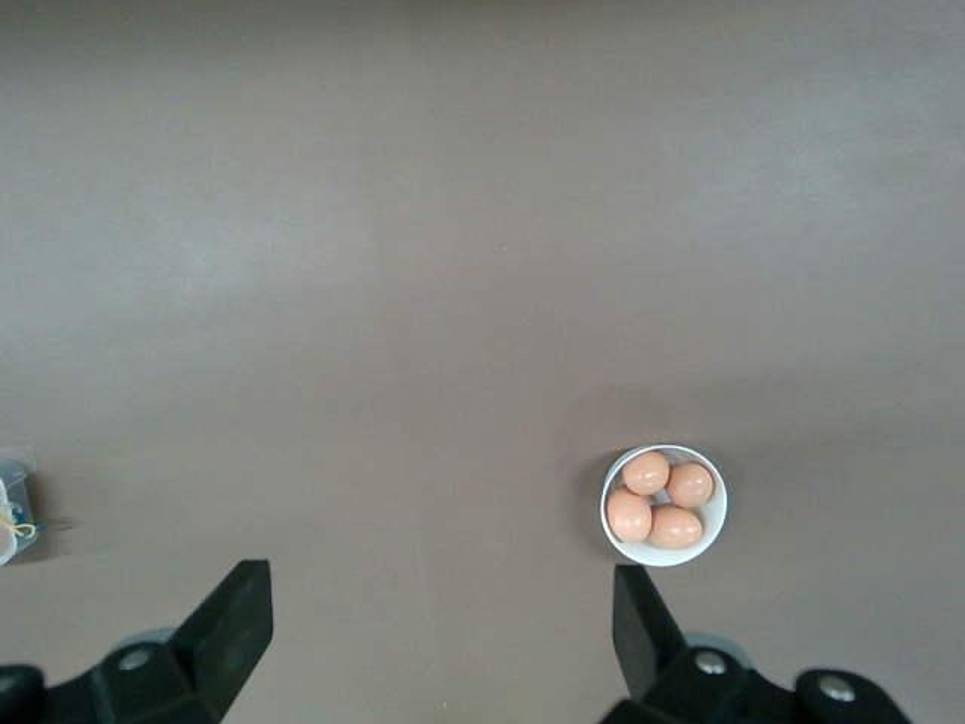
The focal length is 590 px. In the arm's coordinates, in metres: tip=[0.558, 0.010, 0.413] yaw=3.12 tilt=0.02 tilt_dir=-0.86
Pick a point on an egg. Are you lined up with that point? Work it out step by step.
Egg: pixel (628, 512)
Going straight down, the gripper lands at: (477, 383)
Offset right in the picture ≈ 0.140 m
Offset up in the picture ≈ -0.118 m
Picture right, in the arm's axes = (cos(yaw), sin(yaw)) = (cos(3.12), sin(3.12)) = (-1.000, 0.022)
Picture up, in the arm's axes = (-sin(yaw), cos(yaw)) = (-0.022, -1.000)
Move = offset right × picture right + offset up × picture up = 0.140 × (-1.000, 0.022) + (-0.118) × (-0.022, -1.000) = (-0.137, 0.121) m
New position = tip + move = (0.558, 0.010) + (-0.137, 0.121) = (0.421, 0.131) m
Length of the move = √((-0.137)² + 0.121²) = 0.183 m
Lined up (within 0.02 m)? 0.183 ≥ 0.02, so no
